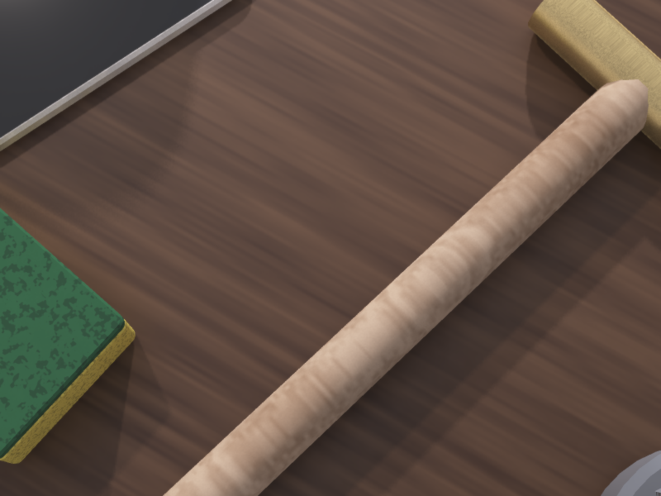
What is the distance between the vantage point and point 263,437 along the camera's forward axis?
0.409 m

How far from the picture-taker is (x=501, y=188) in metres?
0.440

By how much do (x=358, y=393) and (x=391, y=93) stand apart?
0.137m

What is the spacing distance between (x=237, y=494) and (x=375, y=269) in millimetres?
110

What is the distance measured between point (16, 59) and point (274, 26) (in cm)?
11.4

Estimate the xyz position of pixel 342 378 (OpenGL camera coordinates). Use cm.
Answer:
(0.5, -5.0, -41.5)

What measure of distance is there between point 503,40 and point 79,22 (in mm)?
187

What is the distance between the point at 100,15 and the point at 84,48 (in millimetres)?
17

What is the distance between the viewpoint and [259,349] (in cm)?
44.4

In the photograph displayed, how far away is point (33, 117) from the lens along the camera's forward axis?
1.513 feet

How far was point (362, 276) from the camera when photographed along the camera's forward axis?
1.484ft

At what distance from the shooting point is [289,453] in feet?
1.353

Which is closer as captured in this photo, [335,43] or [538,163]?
[538,163]

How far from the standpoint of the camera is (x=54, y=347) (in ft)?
1.350

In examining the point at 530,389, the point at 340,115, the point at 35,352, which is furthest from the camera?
the point at 340,115

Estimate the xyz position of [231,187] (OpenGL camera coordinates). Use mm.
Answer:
(-42, 26, -462)

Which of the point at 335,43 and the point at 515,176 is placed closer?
the point at 515,176

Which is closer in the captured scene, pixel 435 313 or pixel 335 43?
pixel 435 313

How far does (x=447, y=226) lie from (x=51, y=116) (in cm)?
17.7

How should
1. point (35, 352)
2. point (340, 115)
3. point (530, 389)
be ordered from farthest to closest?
point (340, 115)
point (530, 389)
point (35, 352)

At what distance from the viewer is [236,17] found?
1.585ft

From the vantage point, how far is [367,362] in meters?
0.418

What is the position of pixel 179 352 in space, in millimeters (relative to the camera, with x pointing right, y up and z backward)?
(-62, -43, -443)
